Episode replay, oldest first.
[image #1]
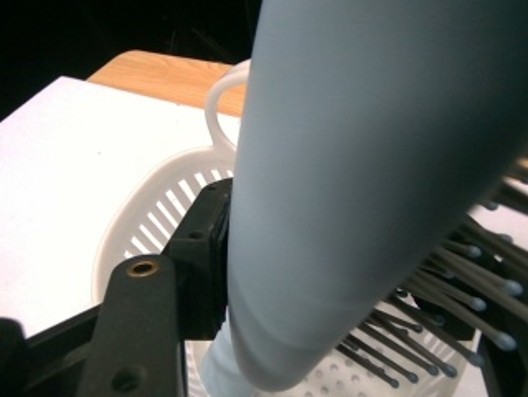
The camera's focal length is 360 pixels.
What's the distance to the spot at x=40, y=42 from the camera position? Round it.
~42 in.
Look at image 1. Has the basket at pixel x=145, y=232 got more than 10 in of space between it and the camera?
No.
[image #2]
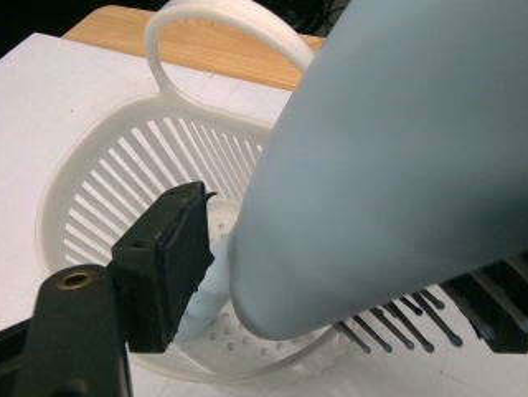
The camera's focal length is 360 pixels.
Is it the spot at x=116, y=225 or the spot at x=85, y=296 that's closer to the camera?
The spot at x=85, y=296.
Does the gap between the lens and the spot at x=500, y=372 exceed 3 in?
Yes.
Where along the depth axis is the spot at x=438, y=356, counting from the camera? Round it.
~7 in.
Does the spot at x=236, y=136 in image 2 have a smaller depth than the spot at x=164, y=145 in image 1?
Yes.
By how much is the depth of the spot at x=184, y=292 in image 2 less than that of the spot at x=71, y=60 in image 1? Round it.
42 in.
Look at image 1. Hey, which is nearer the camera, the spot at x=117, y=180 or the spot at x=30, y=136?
The spot at x=117, y=180.
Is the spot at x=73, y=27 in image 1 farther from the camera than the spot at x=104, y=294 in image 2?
Yes.
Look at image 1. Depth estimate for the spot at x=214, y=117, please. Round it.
~6 in.
